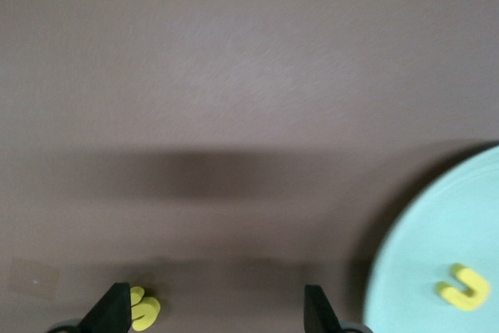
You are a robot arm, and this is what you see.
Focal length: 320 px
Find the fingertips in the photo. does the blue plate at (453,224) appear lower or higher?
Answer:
Higher.
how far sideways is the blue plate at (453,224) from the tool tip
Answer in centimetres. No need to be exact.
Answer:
14 cm right.
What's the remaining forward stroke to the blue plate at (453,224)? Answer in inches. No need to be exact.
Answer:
1 in.
